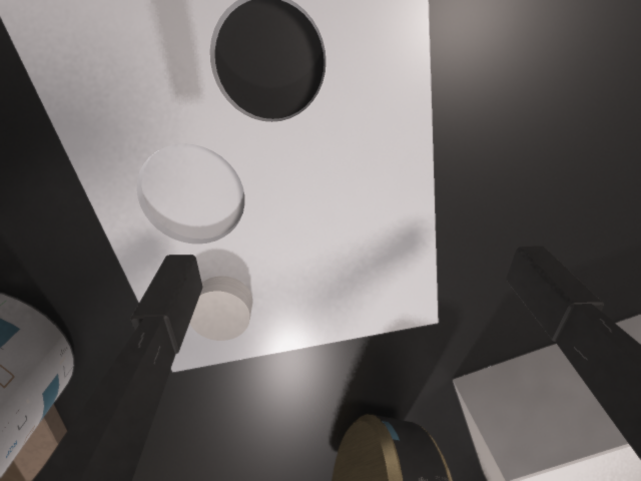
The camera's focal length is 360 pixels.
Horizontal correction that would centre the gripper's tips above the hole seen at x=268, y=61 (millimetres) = 65 millimetres
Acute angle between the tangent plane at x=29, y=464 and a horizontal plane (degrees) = 0 deg
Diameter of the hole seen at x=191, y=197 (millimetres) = 42 millimetres
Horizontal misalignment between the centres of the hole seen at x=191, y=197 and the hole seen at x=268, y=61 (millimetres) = 59 millimetres
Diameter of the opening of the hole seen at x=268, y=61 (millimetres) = 40 millimetres
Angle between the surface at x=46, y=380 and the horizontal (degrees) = 90 deg
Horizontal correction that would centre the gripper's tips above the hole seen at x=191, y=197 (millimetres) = 61 millimetres
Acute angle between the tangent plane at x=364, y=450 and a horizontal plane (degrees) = 90 deg
